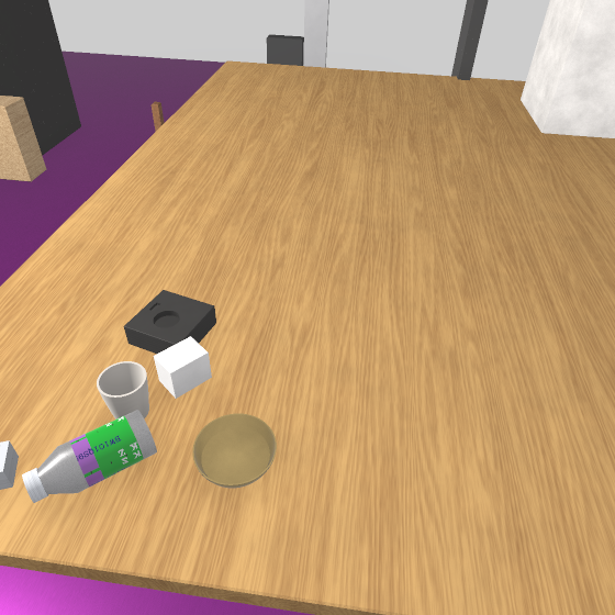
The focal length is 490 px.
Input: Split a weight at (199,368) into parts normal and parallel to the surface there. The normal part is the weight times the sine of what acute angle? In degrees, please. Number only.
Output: 0
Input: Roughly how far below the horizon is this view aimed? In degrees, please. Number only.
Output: 40
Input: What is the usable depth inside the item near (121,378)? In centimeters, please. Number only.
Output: 5.1
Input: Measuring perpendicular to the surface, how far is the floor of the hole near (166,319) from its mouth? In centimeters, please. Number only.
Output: 0.9
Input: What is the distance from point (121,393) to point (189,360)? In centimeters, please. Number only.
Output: 8.8
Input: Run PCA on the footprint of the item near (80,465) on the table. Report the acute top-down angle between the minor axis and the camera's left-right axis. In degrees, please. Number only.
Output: 53
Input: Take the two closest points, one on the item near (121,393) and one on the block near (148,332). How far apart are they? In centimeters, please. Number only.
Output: 6.6
